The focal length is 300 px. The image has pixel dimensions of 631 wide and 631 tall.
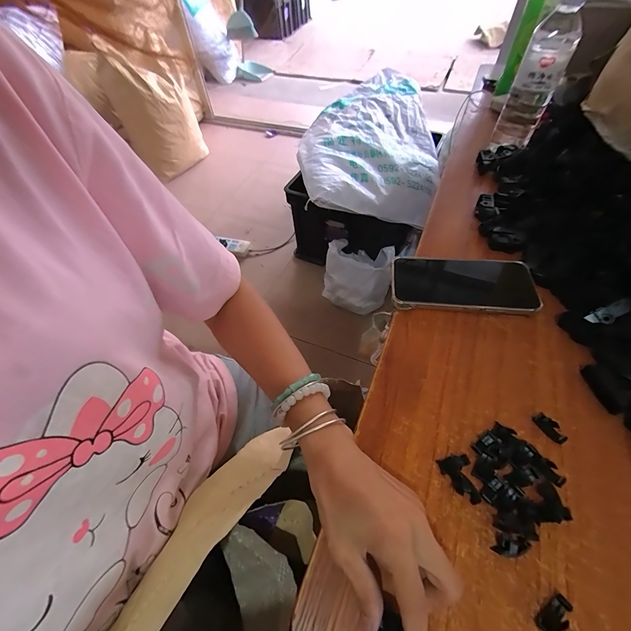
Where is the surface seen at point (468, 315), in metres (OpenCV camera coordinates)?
(0.178, 0.000, 0.351)

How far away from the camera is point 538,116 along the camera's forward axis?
47.1 cm

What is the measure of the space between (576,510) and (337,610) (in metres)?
0.200

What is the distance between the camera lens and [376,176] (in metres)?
0.781

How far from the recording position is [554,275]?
367 millimetres

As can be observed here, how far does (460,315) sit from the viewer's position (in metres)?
0.352

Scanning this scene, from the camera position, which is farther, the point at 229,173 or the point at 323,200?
the point at 229,173

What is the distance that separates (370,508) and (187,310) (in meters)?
0.214

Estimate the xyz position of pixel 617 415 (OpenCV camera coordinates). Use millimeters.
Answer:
(278, 92, 278)

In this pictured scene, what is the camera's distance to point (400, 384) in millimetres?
309

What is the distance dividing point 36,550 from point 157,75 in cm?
178.3

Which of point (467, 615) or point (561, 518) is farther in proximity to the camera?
point (561, 518)

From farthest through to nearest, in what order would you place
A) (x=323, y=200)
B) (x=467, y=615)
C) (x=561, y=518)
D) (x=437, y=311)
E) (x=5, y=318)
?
(x=323, y=200) > (x=437, y=311) > (x=561, y=518) > (x=467, y=615) > (x=5, y=318)

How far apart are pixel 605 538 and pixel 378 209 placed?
697mm

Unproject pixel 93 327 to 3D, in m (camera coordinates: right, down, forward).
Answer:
(-0.109, 0.006, 0.147)

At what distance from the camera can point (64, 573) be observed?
6.87 inches

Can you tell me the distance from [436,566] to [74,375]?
0.233 m

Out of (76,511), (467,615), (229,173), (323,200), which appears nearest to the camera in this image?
(76,511)

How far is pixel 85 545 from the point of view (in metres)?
0.189

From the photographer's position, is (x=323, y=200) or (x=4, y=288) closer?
(x=4, y=288)

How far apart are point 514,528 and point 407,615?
0.365 feet

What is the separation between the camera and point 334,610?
0.699ft

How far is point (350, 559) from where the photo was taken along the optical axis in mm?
197
